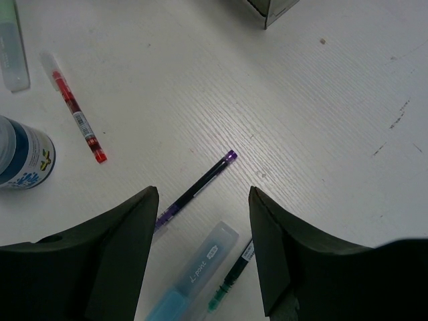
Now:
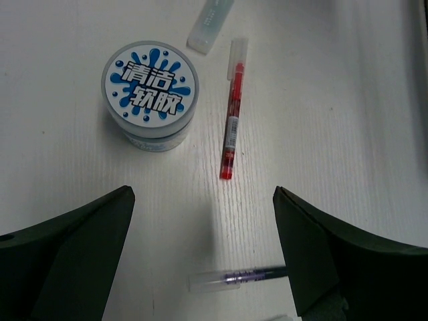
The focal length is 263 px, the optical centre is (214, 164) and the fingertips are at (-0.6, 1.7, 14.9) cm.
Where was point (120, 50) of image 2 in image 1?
out of view
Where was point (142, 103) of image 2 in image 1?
out of view
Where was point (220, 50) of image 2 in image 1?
[37, 75]
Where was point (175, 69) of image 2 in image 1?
out of view
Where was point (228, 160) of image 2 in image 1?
[93, 145]
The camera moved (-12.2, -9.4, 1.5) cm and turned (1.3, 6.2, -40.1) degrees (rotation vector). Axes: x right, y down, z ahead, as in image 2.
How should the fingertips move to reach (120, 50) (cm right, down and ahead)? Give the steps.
In image 1: out of view, so can't triangulate
Depth by eye ≈ 17.2 cm
Right of the camera = (x - centre x) · depth / focal length = (120 - 214) · 17.2 / 263 = -6.1 cm
Down from the camera = (y - centre y) · depth / focal length = (50 - 164) · 17.2 / 263 = -7.5 cm
From the fingertips = (right, down, depth) - fingertips = (-6.1, -7.5, 17.2) - (-0.6, 1.7, 14.9) = (-5.5, -9.2, 2.3) cm
Would closing now pinch that exact spot? no
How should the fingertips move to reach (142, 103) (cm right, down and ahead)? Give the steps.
In image 1: out of view, so can't triangulate
Depth by eye ≈ 17.0 cm
Right of the camera = (x - centre x) · depth / focal length = (142 - 214) · 17.0 / 263 = -4.7 cm
Down from the camera = (y - centre y) · depth / focal length = (103 - 164) · 17.0 / 263 = -3.9 cm
From the fingertips = (right, down, depth) - fingertips = (-4.7, -3.9, 17.0) - (-0.6, 1.7, 14.9) = (-4.1, -5.6, 2.1) cm
Would closing now pinch that exact spot? no
